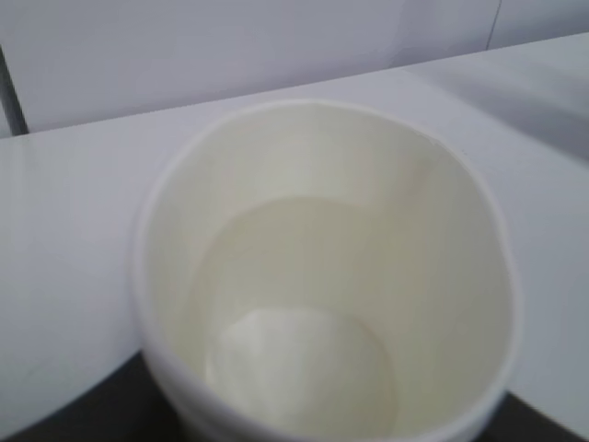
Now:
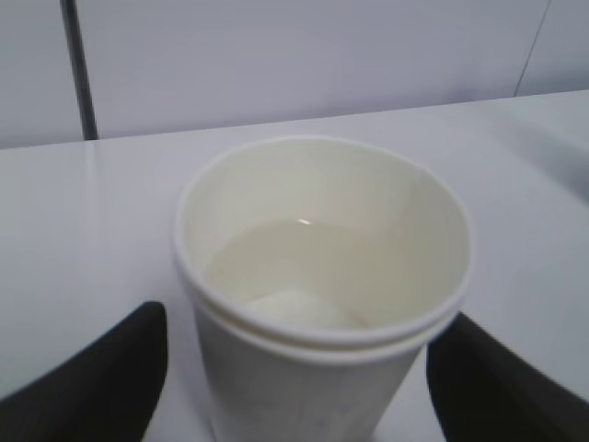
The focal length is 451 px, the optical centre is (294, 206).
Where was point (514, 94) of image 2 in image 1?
[486, 47]
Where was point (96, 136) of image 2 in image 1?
[26, 130]
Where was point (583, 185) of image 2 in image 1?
[567, 139]
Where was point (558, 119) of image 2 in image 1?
[534, 70]
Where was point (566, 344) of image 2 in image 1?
[568, 320]
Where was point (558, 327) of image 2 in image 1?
[557, 301]
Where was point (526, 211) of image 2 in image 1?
[511, 172]
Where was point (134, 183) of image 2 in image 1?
[71, 181]
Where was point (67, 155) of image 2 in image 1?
out of view
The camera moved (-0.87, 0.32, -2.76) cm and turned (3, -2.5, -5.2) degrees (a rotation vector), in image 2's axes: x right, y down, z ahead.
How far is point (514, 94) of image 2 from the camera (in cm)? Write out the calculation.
Same point in image 1: (486, 47)
Lens distortion: small
With the camera's turn undone = (486, 47) rotated by (-3, 2.5, 5.2) degrees = (519, 89)
Parallax in x = 519 − 514 = 5 px, too small to triangulate
Estimated depth ≈ 45.8 cm
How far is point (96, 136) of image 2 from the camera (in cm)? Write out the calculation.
Same point in image 1: (26, 130)
Lens distortion: small
With the camera's turn undone = (26, 130) rotated by (-3, 2.5, 5.2) degrees = (61, 133)
Parallax in x = 61 − 96 = -35 px
Pixels from centre = 61 − 294 = -233 px
Depth = (focal length × move right − pixels from centre × move ahead) ÷ parallax = (451 × (-0.87) − (-233) × (-2.76)) ÷ (-35) = (-392.37 − 643.08) ÷ (-35) = -1035.45 ÷ (-35) = 29.6 cm
